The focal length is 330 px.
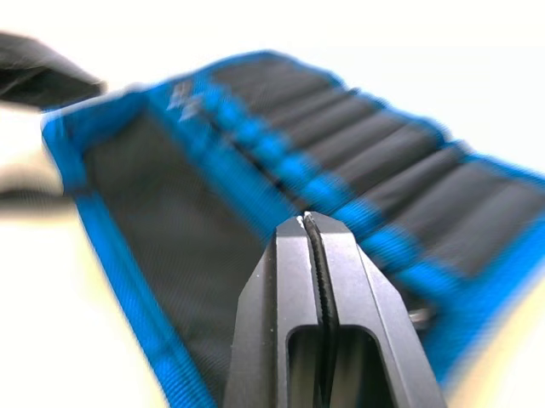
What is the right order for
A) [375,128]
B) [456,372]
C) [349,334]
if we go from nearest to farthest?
[349,334]
[456,372]
[375,128]

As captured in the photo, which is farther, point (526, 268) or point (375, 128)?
point (375, 128)

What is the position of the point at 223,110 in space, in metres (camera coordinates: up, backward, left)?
(0.049, -0.179, 0.026)

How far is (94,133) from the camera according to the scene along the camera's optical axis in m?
0.17

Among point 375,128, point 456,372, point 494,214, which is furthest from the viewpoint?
point 375,128

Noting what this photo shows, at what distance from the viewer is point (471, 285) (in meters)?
0.11

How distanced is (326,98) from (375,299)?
0.484ft

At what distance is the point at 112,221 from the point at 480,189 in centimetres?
15.6

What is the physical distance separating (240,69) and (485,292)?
0.574 feet

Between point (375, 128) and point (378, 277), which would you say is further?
point (375, 128)

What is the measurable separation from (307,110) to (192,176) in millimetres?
72

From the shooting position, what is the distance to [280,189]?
0.14 metres

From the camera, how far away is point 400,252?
120 mm

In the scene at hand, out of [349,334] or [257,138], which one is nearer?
[349,334]

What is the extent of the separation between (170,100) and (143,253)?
95 mm

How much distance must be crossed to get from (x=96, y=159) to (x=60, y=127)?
0.90 inches

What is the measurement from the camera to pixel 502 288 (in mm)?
109

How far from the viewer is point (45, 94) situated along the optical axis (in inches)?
7.58

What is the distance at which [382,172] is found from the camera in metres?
0.15

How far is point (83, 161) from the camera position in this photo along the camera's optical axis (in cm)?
16.3

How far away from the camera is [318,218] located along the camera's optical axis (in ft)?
0.29

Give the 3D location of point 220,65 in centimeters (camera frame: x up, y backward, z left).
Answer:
(8.7, -21.3, 3.3)

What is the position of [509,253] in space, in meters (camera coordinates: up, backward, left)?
(-0.018, -0.118, -0.085)
